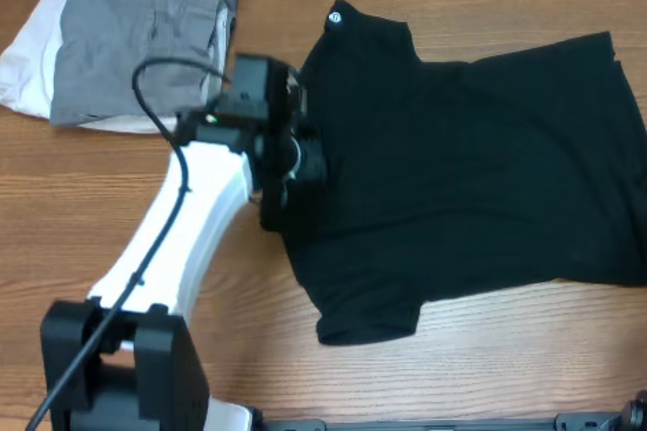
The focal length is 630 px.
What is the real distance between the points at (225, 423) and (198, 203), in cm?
24.8
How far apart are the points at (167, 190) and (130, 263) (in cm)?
7.6
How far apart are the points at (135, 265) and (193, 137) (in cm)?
14.3
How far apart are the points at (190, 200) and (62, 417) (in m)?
0.18
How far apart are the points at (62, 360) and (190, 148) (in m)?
0.20
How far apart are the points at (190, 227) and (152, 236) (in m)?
0.03
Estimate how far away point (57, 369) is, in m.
0.42
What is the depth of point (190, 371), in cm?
44.6
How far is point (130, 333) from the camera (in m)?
0.45
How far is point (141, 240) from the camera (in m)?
0.48
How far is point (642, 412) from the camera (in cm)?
70.1
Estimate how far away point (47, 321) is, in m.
0.42
